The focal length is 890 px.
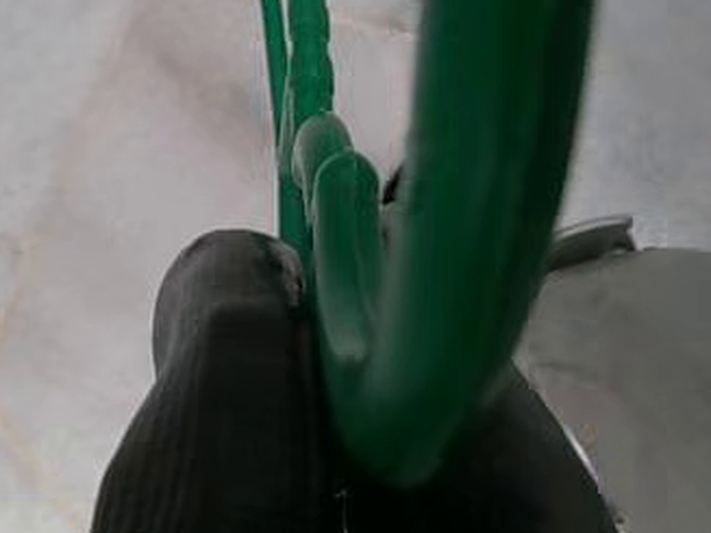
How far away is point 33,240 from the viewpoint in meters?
0.615

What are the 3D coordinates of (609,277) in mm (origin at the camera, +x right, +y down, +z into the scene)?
(72, 3, 262)

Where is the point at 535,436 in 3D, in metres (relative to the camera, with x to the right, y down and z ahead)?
(0.014, 0.013, 0.073)

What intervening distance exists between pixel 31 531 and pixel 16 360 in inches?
5.46

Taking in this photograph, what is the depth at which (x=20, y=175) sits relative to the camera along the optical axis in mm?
609

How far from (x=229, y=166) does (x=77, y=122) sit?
0.114 metres

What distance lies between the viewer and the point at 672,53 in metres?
0.605

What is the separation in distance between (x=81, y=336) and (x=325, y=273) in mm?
581

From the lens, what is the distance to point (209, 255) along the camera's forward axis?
0.281ft

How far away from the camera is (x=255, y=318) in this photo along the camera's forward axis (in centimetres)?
7.6

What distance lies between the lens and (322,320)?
7.7cm

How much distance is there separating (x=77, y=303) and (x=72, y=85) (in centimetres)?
15.7

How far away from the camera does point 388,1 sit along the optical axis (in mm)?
596

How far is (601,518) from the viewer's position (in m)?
0.068

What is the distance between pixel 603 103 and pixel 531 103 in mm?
556

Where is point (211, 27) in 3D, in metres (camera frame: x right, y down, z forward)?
(-0.100, -0.167, 0.596)

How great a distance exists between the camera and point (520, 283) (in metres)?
0.082
